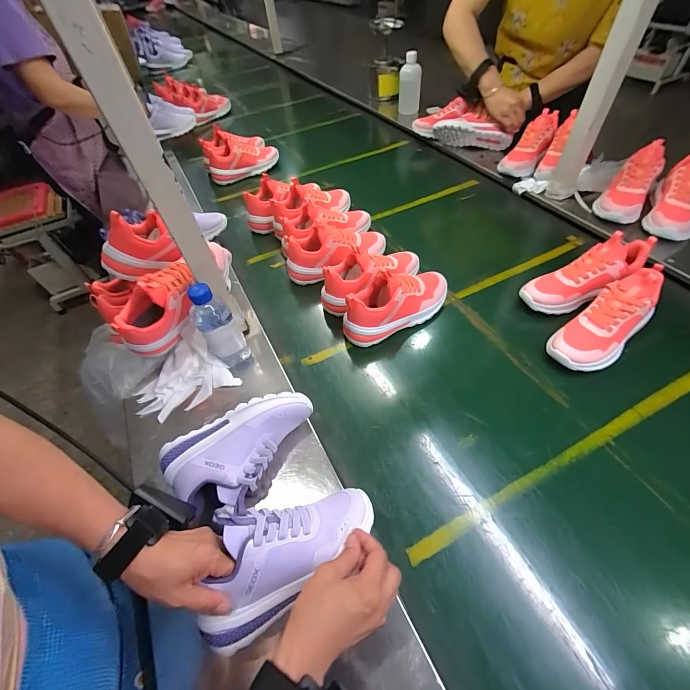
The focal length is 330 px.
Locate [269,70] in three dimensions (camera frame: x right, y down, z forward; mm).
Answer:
(-409, -1482, 1805)

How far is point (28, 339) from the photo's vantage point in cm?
166.8

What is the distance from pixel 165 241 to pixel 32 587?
1.566 ft

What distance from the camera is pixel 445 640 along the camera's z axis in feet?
1.232

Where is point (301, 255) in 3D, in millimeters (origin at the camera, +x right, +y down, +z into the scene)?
(-93, -190, 714)

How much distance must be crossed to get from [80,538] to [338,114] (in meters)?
1.494

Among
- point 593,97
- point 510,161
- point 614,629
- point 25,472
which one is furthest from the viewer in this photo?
point 510,161

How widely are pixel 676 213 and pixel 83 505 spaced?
1082 mm

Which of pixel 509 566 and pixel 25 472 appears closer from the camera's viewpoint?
pixel 25 472

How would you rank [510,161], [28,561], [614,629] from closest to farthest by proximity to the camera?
[28,561] → [614,629] → [510,161]

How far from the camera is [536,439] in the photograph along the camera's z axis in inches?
19.82

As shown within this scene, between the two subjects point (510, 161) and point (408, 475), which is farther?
point (510, 161)

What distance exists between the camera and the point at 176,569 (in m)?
0.312

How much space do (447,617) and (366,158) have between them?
3.925ft

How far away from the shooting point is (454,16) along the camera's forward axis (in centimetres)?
85.5

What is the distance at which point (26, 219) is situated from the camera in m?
1.404

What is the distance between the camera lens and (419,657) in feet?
1.139

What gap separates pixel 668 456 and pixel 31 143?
1.697m

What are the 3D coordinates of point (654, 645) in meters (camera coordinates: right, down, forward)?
(0.334, 0.324, 0.361)

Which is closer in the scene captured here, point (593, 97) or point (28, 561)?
point (28, 561)

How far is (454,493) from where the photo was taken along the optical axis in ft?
1.538

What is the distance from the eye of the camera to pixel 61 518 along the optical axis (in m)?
0.293

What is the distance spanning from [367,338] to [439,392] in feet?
0.520
